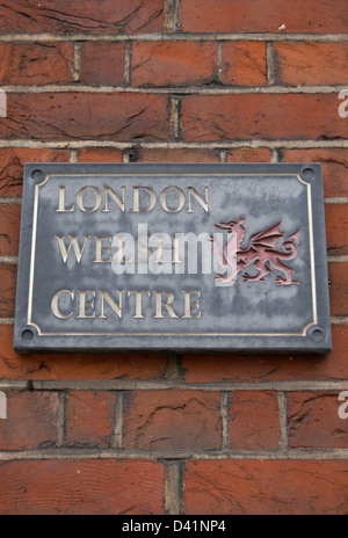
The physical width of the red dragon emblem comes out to 9.3 centimetres.
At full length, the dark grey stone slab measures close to 33.7 centimetres.
